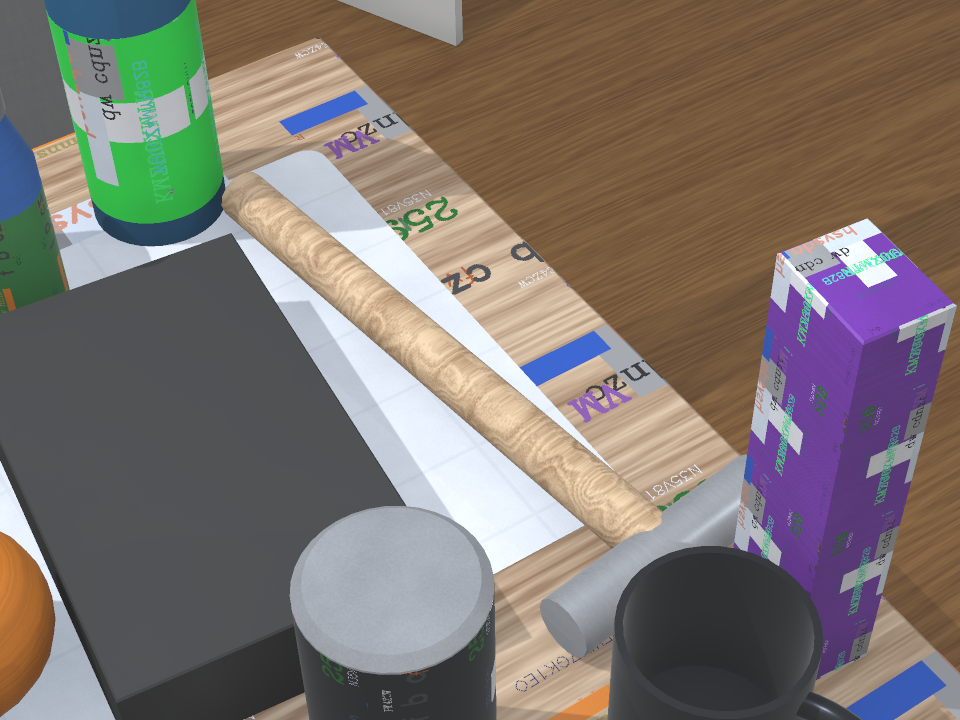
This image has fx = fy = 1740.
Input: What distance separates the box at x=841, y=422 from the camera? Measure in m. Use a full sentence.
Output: In camera coordinates, the box at x=841, y=422 has a depth of 0.555 m.
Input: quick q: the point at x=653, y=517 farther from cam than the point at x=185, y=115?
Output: No
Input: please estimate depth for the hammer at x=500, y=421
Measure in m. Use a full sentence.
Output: In this image, the depth of the hammer at x=500, y=421 is roughly 0.734 m.
